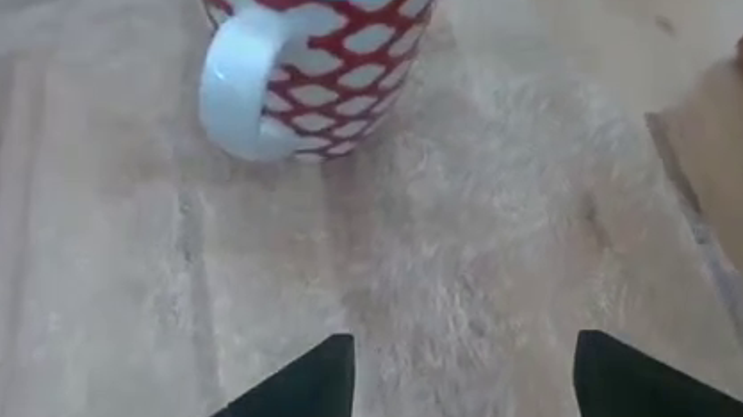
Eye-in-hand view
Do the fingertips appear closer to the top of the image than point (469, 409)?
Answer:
yes
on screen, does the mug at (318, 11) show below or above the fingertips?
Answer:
above
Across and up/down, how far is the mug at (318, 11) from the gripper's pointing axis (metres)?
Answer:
0.04 m left, 0.06 m up
